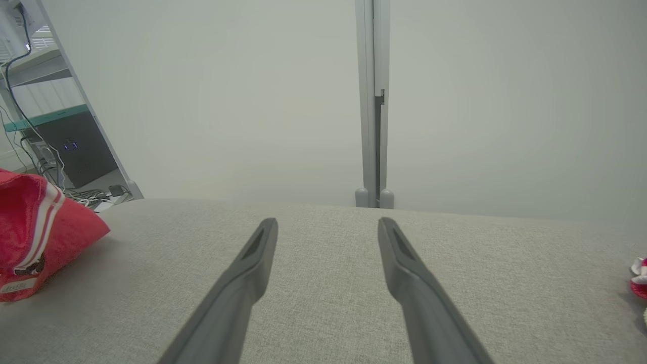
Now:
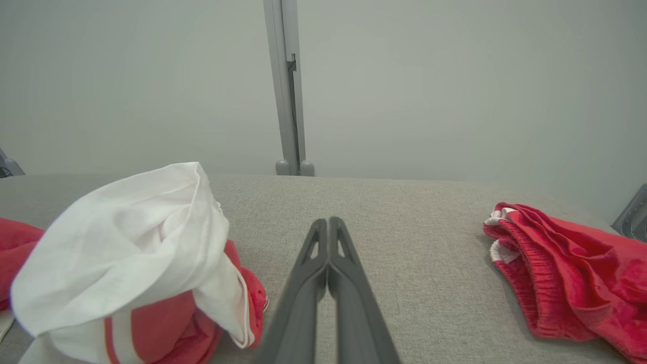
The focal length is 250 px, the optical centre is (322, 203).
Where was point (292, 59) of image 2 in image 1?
[381, 94]
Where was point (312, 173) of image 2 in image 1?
[393, 202]
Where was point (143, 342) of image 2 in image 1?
moved
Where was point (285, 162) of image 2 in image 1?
[365, 190]
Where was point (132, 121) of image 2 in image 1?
[232, 152]
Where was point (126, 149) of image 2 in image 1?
[224, 175]
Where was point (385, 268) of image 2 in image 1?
[519, 326]
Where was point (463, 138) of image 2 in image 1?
[570, 169]
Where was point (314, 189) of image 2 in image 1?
[415, 227]
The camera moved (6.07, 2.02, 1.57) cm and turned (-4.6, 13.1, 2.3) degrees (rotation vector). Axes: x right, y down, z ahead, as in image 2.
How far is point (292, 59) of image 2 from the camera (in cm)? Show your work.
Match in image 1: (381, 94)
Lens distortion: small
Without the rotation = (381, 94) rotated by (4.6, -13.1, -2.3) degrees = (319, 71)
Disparity in x = 319 - 292 = 27 px
Pixels from centre = 319 - 322 = -3 px
Depth = (focal length × move right - pixels from centre × move ahead) / disparity = (250 × 6.07 - (-3) × 1.57) / 27 = (1517.5 - (-4.71)) / 27 = 1522.21 / 27 = 56.4 cm
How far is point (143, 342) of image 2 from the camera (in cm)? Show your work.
Match in image 1: it moved, so can't triangulate
Depth by eye ≈ 11.8 cm
